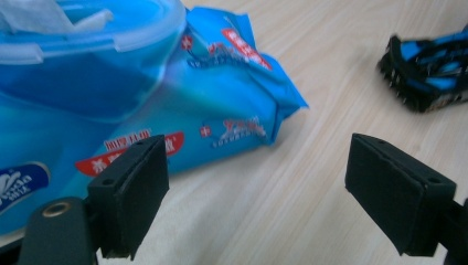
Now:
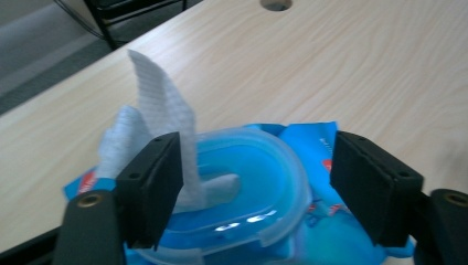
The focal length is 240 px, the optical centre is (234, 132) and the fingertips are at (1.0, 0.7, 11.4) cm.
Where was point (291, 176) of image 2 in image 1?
[168, 10]
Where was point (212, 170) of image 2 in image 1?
[85, 12]
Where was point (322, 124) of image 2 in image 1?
[235, 16]
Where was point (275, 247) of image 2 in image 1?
[140, 68]
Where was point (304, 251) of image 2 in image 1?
[177, 80]
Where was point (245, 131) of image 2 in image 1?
out of view
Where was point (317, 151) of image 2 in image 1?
[218, 24]
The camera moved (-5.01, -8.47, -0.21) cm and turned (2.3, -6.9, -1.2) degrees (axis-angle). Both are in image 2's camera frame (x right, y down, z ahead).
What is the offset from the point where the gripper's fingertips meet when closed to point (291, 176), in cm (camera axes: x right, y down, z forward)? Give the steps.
Same point in image 1: (168, 10)
Lens distortion: small
Without the rotation = (168, 10) rotated by (-2.3, 6.9, 1.2) degrees = (202, 24)
Shift in y = 24 − 176 = -152 px
Pixels from centre = 24 − 132 = -108 px
Depth = (focal length × move down − pixels from centre × move ahead) / shift = (240 × (-8.47) − (-108) × (-0.21)) / (-152) = (-2032.8 − 22.68) / (-152) = -2055.48 / (-152) = 13.5 cm
Right of the camera = (x − centre x) × depth / focal length = (291 − 234) × 13.5 / 240 = 3.2 cm
Down from the camera = (y − centre y) × depth / focal length = (176 − 132) × 13.5 / 240 = 2.5 cm
From the fingertips = (right, down, depth) − fingertips = (3.2, 2.5, 13.5) − (1.0, 0.7, 11.4) = (2.2, 1.8, 2.1) cm
Between the fingers? no
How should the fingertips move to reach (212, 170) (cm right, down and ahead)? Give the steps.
Same point in image 1: (85, 12)
Lens distortion: small
Without the rotation = (85, 12) rotated by (-2.3, 6.9, 1.2) degrees = (127, 28)
Shift in y = 28 − 170 = -142 px
Pixels from centre = 28 − 132 = -104 px
Depth = (focal length × move down − pixels from centre × move ahead) / shift = (240 × (-8.47) − (-104) × (-0.21)) / (-142) = (-2032.8 − 21.84) / (-142) = -2054.64 / (-142) = 14.5 cm
Right of the camera = (x − centre x) × depth / focal length = (212 − 234) × 14.5 / 240 = -1.3 cm
Down from the camera = (y − centre y) × depth / focal length = (170 − 132) × 14.5 / 240 = 2.3 cm
From the fingertips = (right, down, depth) − fingertips = (-1.3, 2.3, 14.5) − (1.0, 0.7, 11.4) = (-2.3, 1.6, 3.1) cm
Between the fingers? no
